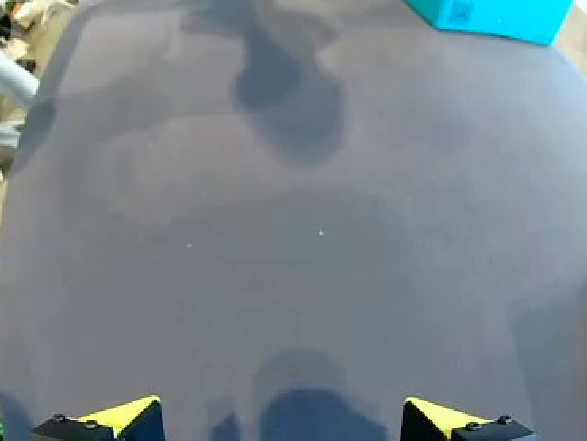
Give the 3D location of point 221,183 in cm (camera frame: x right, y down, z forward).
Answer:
(-6.5, -3.5, 29.8)

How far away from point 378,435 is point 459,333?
0.10 m

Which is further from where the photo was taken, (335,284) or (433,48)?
(433,48)

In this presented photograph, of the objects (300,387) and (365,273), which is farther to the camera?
(365,273)

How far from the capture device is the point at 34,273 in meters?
0.27

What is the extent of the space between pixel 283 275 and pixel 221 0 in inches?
19.73

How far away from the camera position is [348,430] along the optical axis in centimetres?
20.1

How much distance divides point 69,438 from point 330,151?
0.30 metres

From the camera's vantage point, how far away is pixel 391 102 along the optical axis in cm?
34.3

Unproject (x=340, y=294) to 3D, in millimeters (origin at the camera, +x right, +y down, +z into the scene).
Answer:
(36, 56, 248)

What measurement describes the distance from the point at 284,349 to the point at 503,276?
0.20 meters

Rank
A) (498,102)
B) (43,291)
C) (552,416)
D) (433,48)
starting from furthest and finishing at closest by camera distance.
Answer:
(433,48), (498,102), (43,291), (552,416)

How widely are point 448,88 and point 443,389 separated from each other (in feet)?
1.11

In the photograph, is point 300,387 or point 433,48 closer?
point 300,387

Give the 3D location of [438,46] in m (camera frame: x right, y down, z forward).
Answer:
(0.206, -0.260, 0.405)

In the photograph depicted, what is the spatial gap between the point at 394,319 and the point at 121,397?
0.23 metres

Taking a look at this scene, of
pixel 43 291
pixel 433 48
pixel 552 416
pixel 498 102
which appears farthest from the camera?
pixel 433 48

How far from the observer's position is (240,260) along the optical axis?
0.26 meters

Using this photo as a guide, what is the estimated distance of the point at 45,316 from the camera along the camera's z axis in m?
0.24

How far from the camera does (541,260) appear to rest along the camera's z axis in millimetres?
257

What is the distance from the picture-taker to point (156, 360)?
0.23m

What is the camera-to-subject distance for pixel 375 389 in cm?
21.4

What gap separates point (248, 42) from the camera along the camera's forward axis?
1.333 ft
